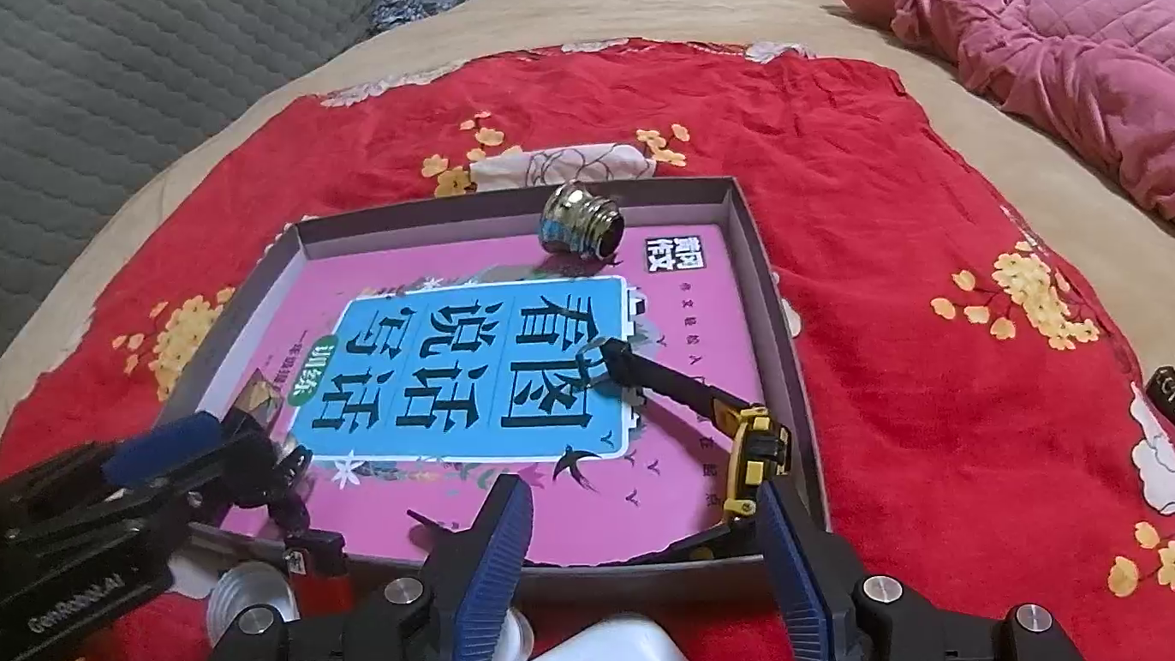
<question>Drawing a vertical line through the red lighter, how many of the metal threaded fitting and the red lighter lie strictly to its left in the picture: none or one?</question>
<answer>none</answer>
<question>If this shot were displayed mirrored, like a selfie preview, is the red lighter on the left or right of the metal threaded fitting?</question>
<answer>right</answer>
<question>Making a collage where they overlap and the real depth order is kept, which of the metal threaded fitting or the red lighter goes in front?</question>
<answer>the red lighter</answer>
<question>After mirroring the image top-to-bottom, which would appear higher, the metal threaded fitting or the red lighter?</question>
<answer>the red lighter</answer>
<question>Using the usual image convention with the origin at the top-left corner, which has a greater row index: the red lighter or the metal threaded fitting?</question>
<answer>the red lighter</answer>
